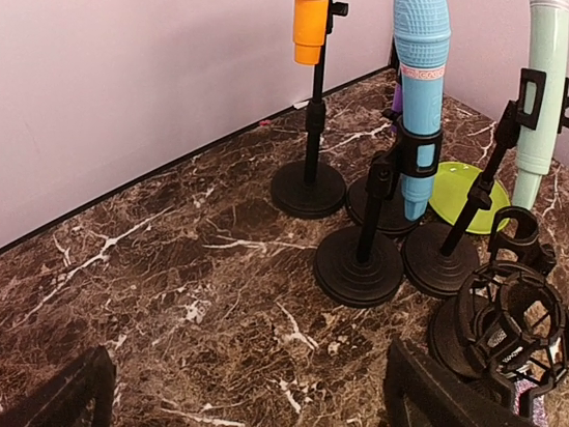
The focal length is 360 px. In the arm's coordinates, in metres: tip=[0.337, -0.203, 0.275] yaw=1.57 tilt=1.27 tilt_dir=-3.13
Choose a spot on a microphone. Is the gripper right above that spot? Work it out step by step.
Microphone: pixel (421, 33)
Going straight down, the gripper lands: below the image
Gap right in the image ~ 0.126 m
Gap up in the image ~ 0.192 m
Image right, in the arm's axes = (cos(yaw), sin(yaw)) = (cos(1.57), sin(1.57)) = (0.001, 1.000)
Image up, in the arm's axes = (-sin(yaw), cos(yaw)) = (-1.000, 0.001)
Move = gap right * image right + gap up * image up = 0.126 * (0.001, 1.000) + 0.192 * (-1.000, 0.001) = (-0.192, 0.126) m
Target = tip + move = (0.337, -0.203) + (-0.192, 0.126) = (0.145, -0.077) m
Length of the move = sqrt((-0.192)**2 + 0.126**2) = 0.230 m
Lined up (within 0.02 m)? 0.230 >= 0.02, so no
